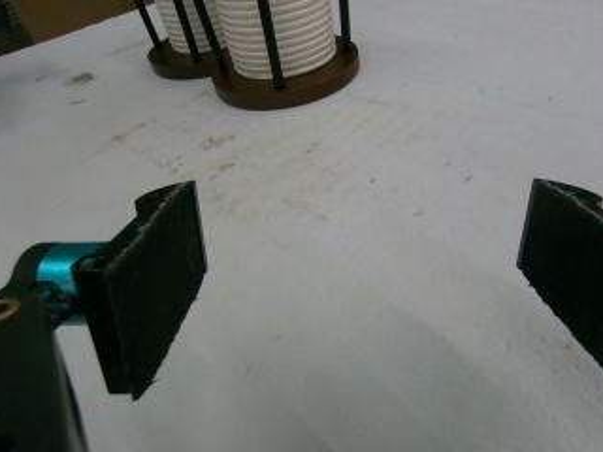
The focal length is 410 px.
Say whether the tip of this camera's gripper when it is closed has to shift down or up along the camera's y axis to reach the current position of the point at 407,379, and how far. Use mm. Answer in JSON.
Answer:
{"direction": "down", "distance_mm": 41}

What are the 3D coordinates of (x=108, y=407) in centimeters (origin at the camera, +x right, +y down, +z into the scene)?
(-6.2, 5.9, 13.7)

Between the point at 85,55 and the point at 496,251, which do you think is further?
the point at 85,55

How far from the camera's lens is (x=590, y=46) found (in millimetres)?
259

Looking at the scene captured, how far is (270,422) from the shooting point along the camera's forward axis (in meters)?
0.122

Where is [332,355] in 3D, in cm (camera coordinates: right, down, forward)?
(1.0, 4.2, 13.4)

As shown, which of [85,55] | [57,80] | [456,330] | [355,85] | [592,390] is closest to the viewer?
[592,390]

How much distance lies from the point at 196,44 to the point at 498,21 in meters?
0.242

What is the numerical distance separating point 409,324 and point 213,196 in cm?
12.0

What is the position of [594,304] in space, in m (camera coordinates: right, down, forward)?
(0.059, 0.016, 0.078)

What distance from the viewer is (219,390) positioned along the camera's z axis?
0.133m

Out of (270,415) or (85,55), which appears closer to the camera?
(270,415)

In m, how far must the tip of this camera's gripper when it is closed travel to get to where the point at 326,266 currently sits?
0.052

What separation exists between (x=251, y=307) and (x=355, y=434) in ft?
0.196

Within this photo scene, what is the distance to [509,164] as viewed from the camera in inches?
7.32

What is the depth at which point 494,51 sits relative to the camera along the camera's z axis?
0.905 ft

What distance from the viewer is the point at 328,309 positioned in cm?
14.8

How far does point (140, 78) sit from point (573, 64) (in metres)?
0.327

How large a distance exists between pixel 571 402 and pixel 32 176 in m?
0.295

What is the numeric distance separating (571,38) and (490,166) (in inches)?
6.51

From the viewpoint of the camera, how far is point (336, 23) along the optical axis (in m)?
0.373

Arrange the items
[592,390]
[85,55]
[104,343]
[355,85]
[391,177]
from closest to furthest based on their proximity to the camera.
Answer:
[104,343]
[592,390]
[391,177]
[355,85]
[85,55]

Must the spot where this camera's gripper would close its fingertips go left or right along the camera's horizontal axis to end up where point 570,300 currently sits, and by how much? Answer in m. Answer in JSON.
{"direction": "right", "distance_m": 0.042}

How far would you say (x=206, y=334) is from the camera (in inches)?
5.91

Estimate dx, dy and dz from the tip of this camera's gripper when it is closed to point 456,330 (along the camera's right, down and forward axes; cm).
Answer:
(3.5, 2.8, 2.0)

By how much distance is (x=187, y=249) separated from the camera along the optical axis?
0.330ft

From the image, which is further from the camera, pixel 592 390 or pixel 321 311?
pixel 321 311
